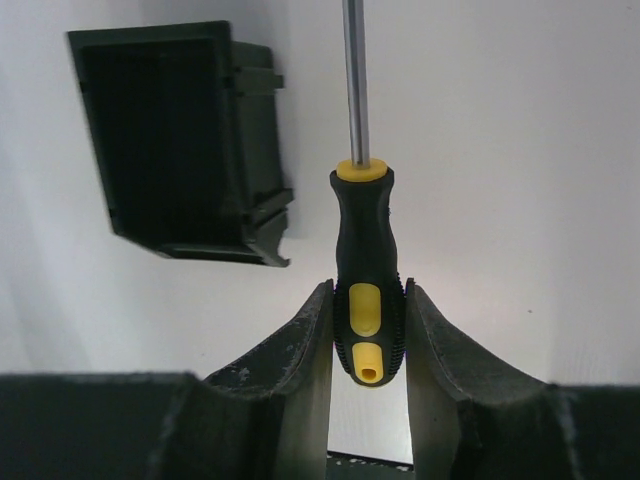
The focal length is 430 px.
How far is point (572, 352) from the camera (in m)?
0.357
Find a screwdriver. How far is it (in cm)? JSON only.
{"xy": [367, 292], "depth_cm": 13.1}
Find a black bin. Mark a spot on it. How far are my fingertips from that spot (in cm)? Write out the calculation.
Where the fingertips would meet: at (371, 289), depth ~ 14.9 cm
Black bin: at (179, 84), depth ~ 35.1 cm
Forward = object depth - fingertip depth = 35.1 - 14.9 = 20.2 cm
Right of the fingertips ~ -15.9 cm
Down from the fingertips ~ -14.4 cm
Distance = sqrt(forward**2 + right**2 + down**2) = sqrt(20.2**2 + (-15.9)**2 + (-14.4)**2) = 29.5 cm
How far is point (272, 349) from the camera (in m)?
0.087
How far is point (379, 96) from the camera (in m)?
0.322
